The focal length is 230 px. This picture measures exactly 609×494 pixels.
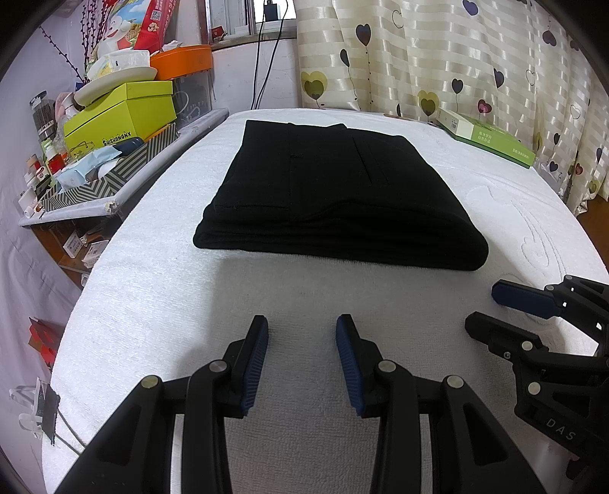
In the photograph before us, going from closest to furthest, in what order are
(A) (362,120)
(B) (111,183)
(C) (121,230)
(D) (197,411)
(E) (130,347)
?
1. (D) (197,411)
2. (E) (130,347)
3. (C) (121,230)
4. (B) (111,183)
5. (A) (362,120)

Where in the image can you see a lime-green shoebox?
(122, 114)

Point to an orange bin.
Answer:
(183,67)

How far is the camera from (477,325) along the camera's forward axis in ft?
0.35

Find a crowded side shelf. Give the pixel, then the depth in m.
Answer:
(114, 186), 0.259 m

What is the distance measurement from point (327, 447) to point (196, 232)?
0.16 meters

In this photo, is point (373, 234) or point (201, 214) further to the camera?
point (201, 214)

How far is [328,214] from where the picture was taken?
0.447ft

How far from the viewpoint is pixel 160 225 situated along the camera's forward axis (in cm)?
18.5

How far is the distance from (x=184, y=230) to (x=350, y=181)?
0.14m

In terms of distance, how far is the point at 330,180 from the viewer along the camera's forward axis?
6.32 inches

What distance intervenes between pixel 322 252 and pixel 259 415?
0.344 feet

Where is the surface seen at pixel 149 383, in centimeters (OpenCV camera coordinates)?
(-5.4, 4.3, 6.2)

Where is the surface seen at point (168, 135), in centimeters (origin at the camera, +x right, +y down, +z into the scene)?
(-26.3, -25.2, 36.4)

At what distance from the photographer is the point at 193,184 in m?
0.23

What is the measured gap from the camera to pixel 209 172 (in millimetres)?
243

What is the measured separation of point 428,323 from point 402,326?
0.69 inches

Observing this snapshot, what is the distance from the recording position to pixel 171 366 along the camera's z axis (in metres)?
0.11

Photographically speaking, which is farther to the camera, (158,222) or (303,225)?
(158,222)

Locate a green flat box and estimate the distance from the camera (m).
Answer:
(483, 139), 0.324 m

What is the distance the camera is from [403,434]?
45mm

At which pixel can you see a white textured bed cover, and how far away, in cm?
(160,304), 13.3 cm
